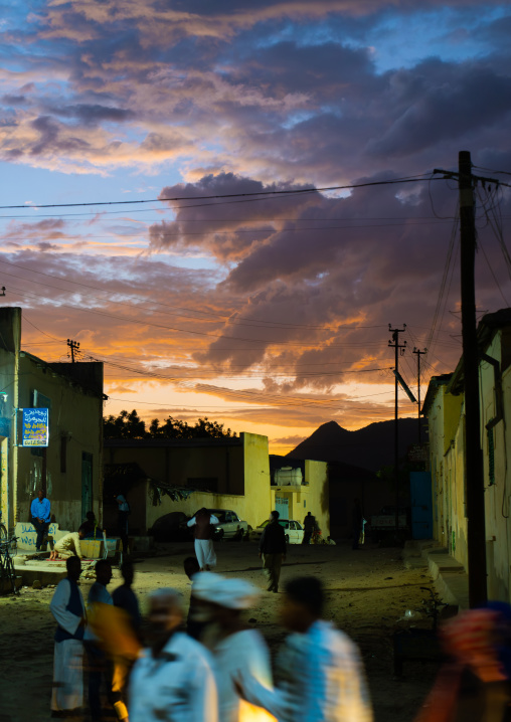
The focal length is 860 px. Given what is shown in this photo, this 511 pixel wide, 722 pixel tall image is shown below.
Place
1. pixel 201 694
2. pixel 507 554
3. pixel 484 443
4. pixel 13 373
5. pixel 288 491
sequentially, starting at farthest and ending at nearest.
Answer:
1. pixel 288 491
2. pixel 13 373
3. pixel 484 443
4. pixel 507 554
5. pixel 201 694

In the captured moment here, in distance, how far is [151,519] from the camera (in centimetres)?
3934

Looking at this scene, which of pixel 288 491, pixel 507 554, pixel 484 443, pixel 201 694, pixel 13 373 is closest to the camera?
pixel 201 694

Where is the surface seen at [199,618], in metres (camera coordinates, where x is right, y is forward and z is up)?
(-0.28, 4.39, -1.31)

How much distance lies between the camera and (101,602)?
24.2 feet

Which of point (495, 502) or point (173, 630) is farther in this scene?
point (495, 502)

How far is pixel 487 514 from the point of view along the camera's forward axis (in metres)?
14.5

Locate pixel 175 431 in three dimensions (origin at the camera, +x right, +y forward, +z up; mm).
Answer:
(-7371, 79688, -6536)

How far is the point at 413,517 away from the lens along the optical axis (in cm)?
3791

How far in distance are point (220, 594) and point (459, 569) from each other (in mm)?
16035

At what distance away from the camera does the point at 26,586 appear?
735 inches

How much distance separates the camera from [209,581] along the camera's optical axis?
4.29m

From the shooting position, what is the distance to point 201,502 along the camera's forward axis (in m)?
45.0

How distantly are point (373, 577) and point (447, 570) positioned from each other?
2458 mm

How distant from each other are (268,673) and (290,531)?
37.7m

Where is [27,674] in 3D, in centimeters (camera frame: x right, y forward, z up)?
(-265, 1005, -364)

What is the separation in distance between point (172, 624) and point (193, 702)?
66 centimetres

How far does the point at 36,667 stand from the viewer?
10.5 metres

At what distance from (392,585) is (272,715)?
15304 millimetres

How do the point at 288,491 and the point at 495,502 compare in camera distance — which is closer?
the point at 495,502

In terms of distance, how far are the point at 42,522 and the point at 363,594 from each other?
9.51m

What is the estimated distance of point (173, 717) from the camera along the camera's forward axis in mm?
3789

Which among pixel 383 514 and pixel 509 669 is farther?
pixel 383 514
